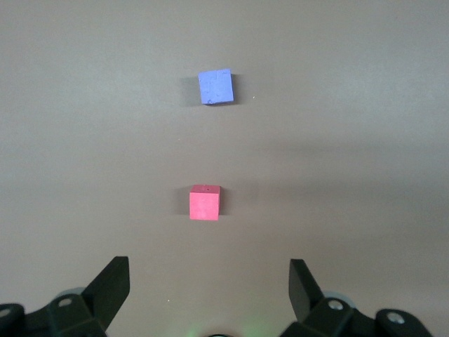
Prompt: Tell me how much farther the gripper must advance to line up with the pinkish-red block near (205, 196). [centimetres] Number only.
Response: 39.8

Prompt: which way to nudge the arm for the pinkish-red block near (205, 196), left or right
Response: left

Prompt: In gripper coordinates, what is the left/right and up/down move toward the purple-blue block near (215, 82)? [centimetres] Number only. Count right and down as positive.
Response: -1.1, -19.9

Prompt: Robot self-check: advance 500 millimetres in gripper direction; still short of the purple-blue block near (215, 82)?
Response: Nope

